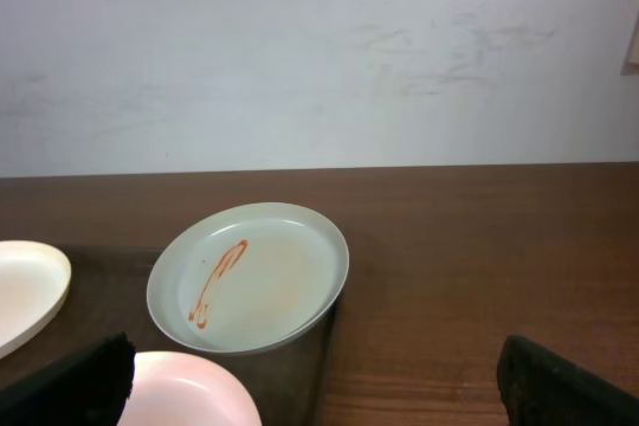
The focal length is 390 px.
Horizontal direction for moving the brown tray at pixel (102, 311) to the white plate at pixel (247, 278)? (left/right)
Right
gripper goes 20 centimeters forward, fingertips short of the white plate at pixel (247, 278)?
Yes
